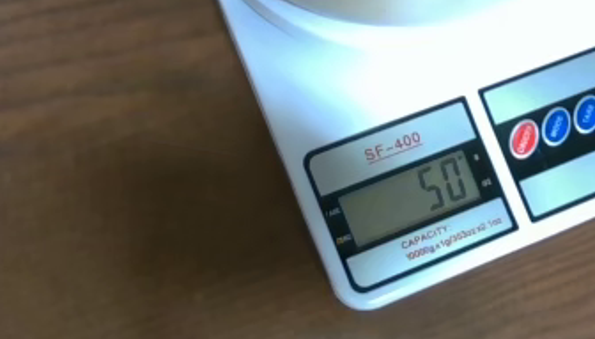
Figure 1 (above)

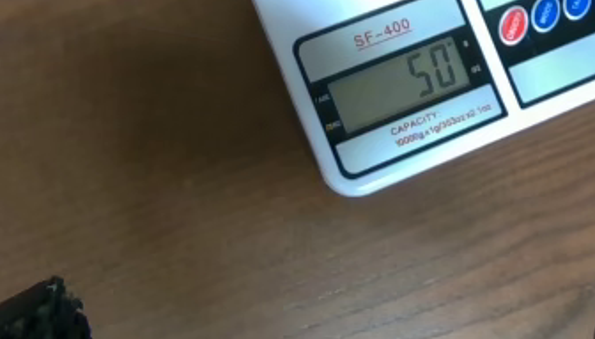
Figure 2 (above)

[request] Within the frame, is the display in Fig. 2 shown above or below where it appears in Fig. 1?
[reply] above
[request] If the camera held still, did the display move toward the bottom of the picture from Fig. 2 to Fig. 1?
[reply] yes
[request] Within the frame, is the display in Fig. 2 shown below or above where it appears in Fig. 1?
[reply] above
